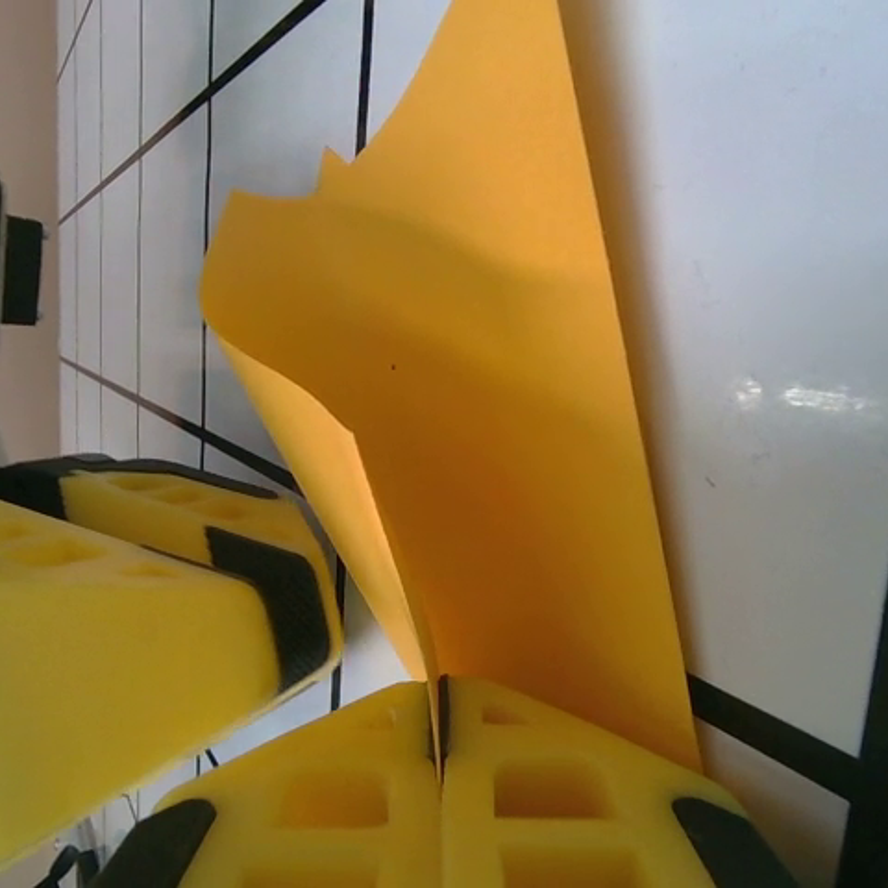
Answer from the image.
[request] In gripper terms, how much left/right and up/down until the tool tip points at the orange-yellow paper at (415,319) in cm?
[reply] 0.4 to the left, 4.2 up
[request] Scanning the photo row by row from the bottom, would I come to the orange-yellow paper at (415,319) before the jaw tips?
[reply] no
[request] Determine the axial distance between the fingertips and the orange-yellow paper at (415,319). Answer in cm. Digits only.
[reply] 3.6
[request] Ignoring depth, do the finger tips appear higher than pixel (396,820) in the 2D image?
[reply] yes
